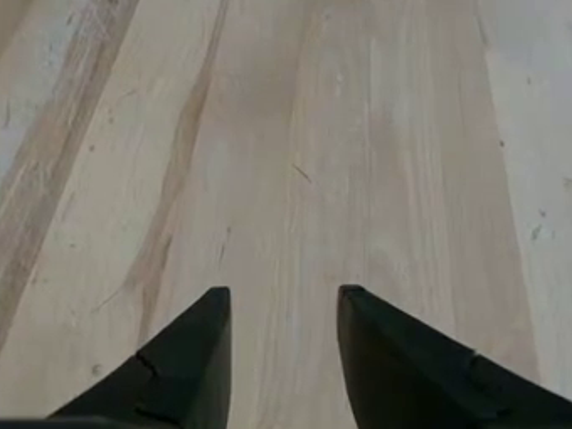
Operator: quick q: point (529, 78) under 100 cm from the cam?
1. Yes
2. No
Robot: 1
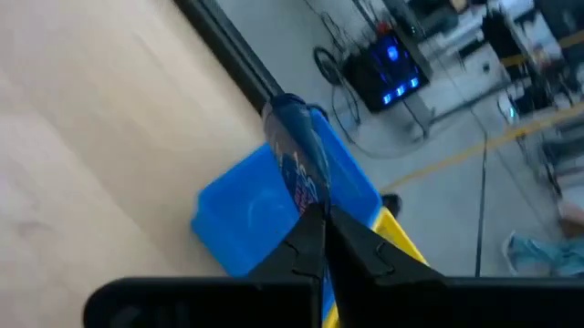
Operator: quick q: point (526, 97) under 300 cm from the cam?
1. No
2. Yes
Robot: 1
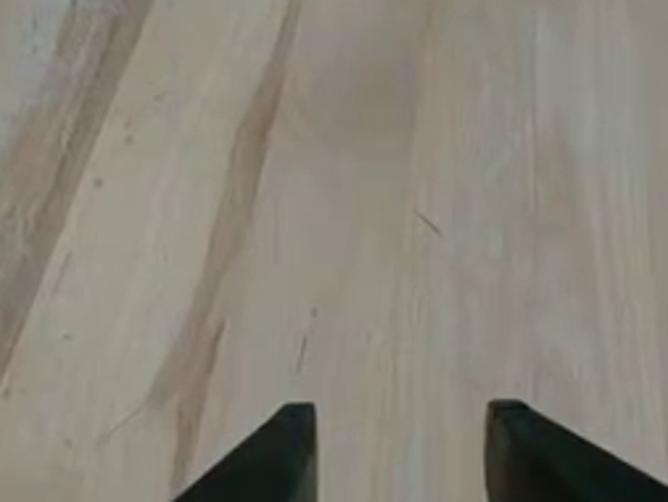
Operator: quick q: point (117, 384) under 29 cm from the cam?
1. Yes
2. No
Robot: 1
